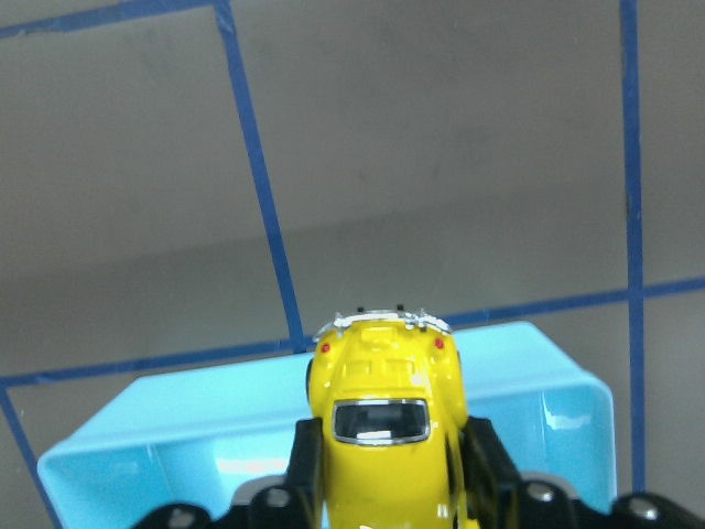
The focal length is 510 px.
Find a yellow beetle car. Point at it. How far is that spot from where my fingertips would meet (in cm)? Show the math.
Where the fingertips would meet: at (393, 452), depth ≈ 16.0 cm
Yellow beetle car: at (382, 377), depth ≈ 14.7 cm
Ahead = object depth - fingertip depth = 14.7 - 16.0 = -1.3 cm
Right of the fingertips ≈ -0.4 cm
Down from the fingertips ≈ -2.6 cm
Straight-line distance = sqrt(ahead^2 + right^2 + down^2) = sqrt((-1.3)^2 + (-0.4)^2 + (-2.6)^2) = 2.9 cm
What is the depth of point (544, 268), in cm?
34.7
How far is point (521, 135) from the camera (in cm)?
32.3
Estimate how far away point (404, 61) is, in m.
0.315
